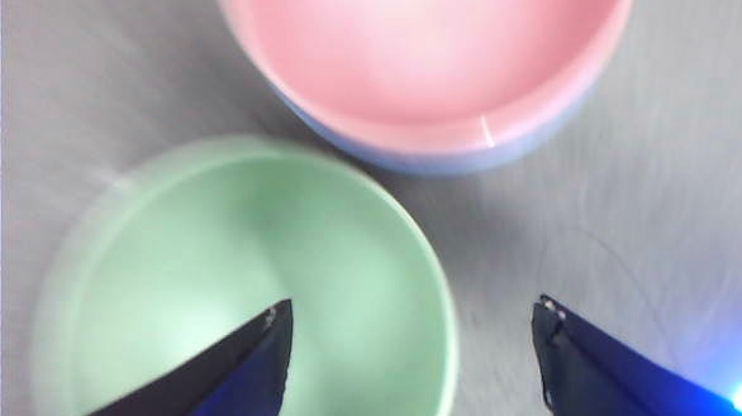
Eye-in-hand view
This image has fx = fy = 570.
Prompt: Report the depth value at the green bowl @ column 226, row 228. I need it in centimetres.
Response: I'd say 26.1 cm.

Prompt: Which way should I jog the tool to line it up with the green bowl, left or right?
Response: Confirmed: left.

